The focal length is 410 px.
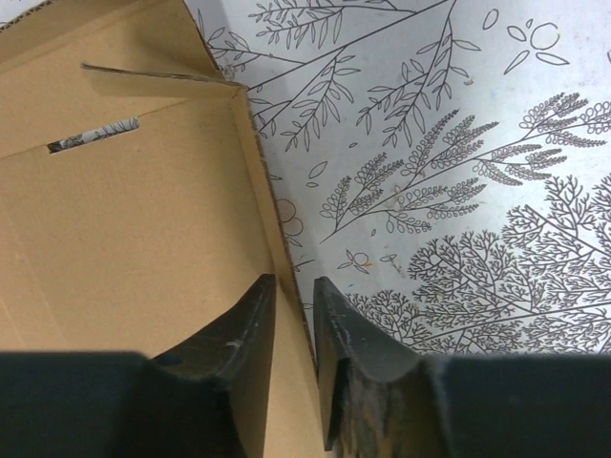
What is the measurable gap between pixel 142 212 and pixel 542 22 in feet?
0.536

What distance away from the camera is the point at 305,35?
0.478 ft

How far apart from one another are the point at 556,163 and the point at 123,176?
16.7 cm

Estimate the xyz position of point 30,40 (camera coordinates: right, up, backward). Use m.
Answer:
(-0.107, 0.073, -0.156)

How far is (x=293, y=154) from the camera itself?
0.524ft

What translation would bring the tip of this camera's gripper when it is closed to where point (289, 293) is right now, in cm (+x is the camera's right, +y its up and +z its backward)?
(-0.3, -0.8, -3.1)

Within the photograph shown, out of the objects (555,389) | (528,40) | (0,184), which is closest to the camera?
(555,389)

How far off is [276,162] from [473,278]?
3.51 inches

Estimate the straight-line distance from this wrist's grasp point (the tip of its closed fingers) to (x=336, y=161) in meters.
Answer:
0.049

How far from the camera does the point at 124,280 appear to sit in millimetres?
190

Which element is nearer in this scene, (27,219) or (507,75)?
(507,75)

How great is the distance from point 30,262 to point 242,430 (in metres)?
0.180

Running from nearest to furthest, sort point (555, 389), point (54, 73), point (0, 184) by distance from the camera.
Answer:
point (555, 389) → point (54, 73) → point (0, 184)

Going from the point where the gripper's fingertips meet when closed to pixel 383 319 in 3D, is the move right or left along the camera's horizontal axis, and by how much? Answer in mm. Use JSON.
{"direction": "right", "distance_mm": 37}

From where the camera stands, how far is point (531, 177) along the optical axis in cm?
14.7

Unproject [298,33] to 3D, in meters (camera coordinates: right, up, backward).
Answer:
(-0.003, 0.069, -0.146)

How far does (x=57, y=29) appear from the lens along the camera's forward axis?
15.4 cm

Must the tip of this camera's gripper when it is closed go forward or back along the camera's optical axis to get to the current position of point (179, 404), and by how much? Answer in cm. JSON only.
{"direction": "back", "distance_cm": 10.5}

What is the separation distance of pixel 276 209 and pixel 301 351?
0.227ft

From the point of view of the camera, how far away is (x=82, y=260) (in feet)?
0.626

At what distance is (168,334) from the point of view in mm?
197

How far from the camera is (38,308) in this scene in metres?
0.207

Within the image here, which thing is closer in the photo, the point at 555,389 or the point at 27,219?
the point at 555,389

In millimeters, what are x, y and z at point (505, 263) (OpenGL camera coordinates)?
(76, -13, -158)

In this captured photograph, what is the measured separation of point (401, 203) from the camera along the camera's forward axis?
0.158 m

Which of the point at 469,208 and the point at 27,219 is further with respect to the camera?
the point at 27,219

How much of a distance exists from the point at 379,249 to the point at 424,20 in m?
0.083
